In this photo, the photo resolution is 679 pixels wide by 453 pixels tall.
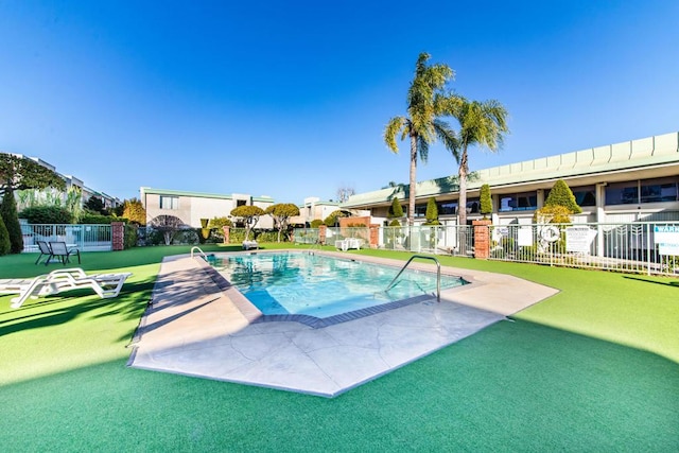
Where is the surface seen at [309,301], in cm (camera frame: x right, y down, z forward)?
(-80, 200, 725)

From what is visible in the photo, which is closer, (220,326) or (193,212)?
(220,326)

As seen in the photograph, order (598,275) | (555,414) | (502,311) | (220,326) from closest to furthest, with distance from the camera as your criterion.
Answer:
(555,414), (220,326), (502,311), (598,275)

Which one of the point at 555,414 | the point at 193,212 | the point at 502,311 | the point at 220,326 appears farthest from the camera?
the point at 193,212

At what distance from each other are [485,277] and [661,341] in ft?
15.3

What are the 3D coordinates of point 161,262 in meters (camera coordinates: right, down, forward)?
(-7.46, 1.51, 11.46)

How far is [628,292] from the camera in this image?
19.8 ft

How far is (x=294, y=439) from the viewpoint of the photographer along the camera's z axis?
1.73 metres

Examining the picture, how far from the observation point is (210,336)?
136 inches

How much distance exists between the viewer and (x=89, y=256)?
13672 mm

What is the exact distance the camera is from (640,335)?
3.48 meters

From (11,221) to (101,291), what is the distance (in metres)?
15.4

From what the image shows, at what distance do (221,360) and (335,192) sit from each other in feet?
185

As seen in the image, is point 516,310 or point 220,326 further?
point 516,310

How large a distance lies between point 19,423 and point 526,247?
1411 centimetres

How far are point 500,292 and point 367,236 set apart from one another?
14.3 metres

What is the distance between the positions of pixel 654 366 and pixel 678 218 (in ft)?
50.6

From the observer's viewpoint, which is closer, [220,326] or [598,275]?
[220,326]

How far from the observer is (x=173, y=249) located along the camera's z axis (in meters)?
18.6

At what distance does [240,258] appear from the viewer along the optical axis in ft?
49.7

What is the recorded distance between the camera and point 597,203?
1442 centimetres

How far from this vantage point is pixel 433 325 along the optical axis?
13.0 ft

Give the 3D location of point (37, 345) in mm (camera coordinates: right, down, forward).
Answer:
(-3489, 1373, 3154)
